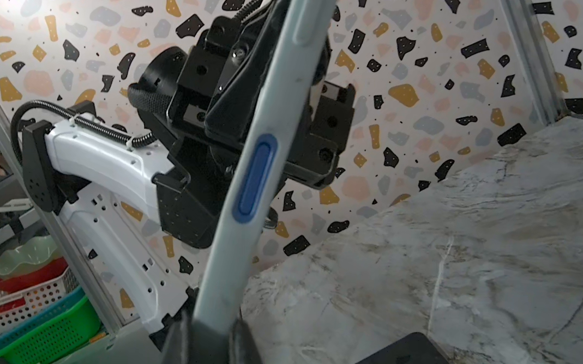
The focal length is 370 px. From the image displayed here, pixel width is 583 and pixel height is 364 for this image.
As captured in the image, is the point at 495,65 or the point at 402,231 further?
the point at 495,65

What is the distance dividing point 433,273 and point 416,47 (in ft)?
1.42

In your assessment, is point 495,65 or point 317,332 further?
point 495,65

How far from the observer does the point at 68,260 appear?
0.72 meters

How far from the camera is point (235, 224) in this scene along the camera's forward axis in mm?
83

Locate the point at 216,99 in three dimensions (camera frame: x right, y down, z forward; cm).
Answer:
(-3.9, -3.9, 18.0)

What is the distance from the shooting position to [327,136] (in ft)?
0.70

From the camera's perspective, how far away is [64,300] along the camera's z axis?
0.74 m

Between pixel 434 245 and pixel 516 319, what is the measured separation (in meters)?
0.16

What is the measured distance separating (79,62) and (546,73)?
94.0 cm

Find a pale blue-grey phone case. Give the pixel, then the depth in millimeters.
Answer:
(277, 103), 78 millimeters

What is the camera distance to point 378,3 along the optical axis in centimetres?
76.7

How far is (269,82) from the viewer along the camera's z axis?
7.8cm

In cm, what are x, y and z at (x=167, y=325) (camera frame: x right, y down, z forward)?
(-15.7, 16.5, 45.6)

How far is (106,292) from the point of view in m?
0.77

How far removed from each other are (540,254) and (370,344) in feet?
0.80

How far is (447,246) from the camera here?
2.113 feet

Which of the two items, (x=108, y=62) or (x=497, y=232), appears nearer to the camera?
(x=497, y=232)
